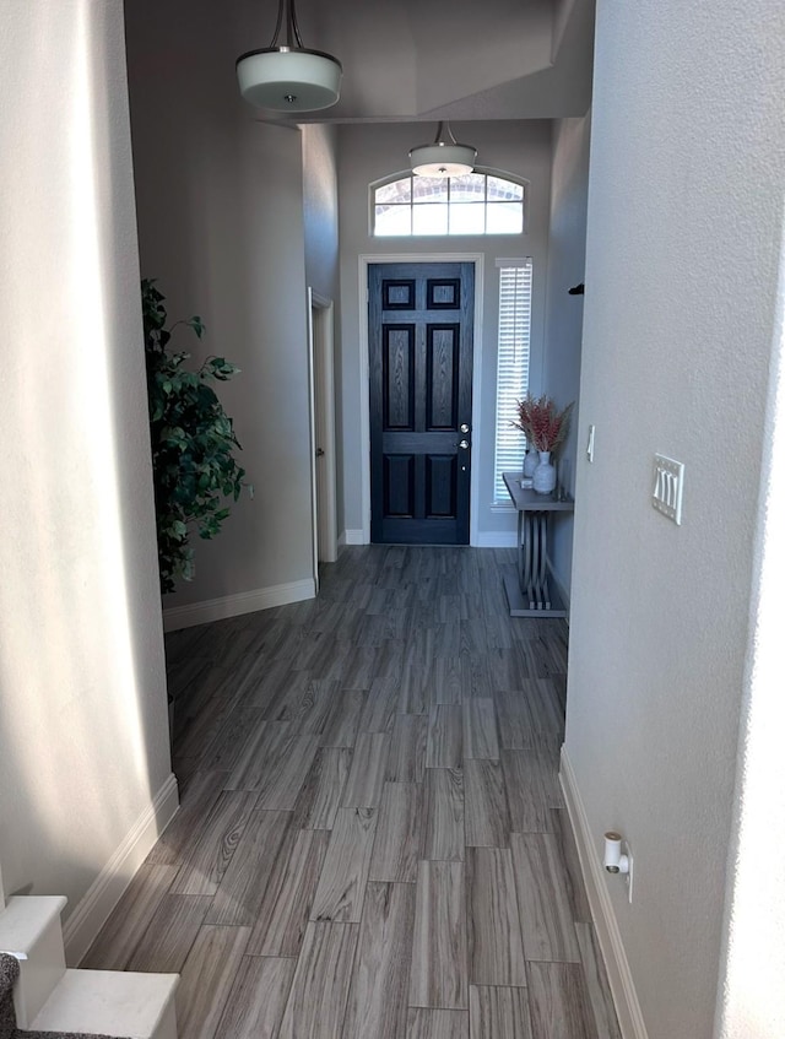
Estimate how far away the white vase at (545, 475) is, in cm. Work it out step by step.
Edges: (545, 451), (543, 494)
Actual span ≈ 26.1 cm
Span in pixels = √((545 - 543)² + (494 - 451)²) = 43 px
Focal length ≈ 780 px
Depth = focal length · actual span / span in pixels = 780 · 26.1 / 43 = 473.4 cm
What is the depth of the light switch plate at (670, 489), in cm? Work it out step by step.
Edges: (670, 458), (666, 518)
Actual span ≈ 10.9 cm
Span in pixels = √((670 - 666)² + (518 - 458)²) = 60 px
Depth = focal length · actual span / span in pixels = 780 · 10.9 / 60 = 141.7 cm
